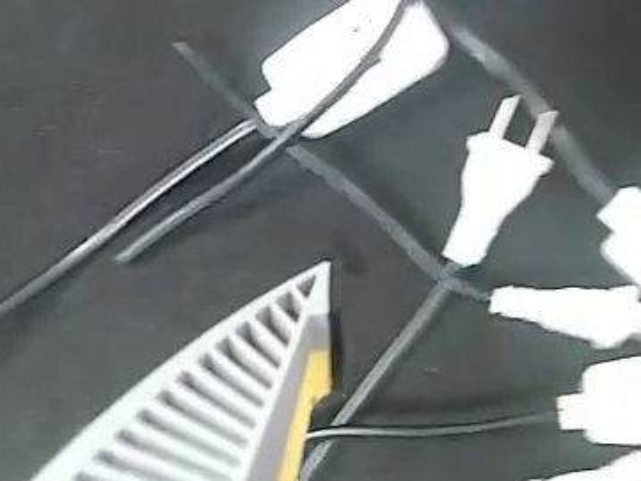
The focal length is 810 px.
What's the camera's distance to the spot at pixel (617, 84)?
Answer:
Roughly 10 inches.
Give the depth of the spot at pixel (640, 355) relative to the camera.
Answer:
10 inches from the camera.
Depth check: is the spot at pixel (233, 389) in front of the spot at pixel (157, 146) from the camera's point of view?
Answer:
yes
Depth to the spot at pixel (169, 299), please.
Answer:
The depth is 11 inches.
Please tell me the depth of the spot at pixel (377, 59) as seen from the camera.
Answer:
It's roughly 10 inches from the lens.
